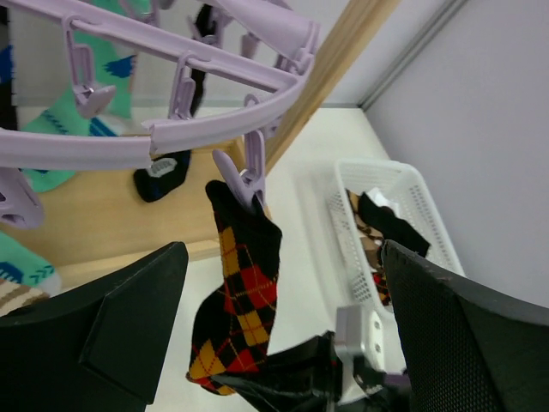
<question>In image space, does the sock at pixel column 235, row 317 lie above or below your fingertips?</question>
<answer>below</answer>
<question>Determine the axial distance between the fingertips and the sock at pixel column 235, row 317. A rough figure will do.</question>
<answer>4 cm</answer>
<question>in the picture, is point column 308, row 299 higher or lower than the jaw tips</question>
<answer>lower</answer>
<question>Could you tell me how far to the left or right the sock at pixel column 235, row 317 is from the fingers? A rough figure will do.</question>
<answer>4 cm to the left</answer>
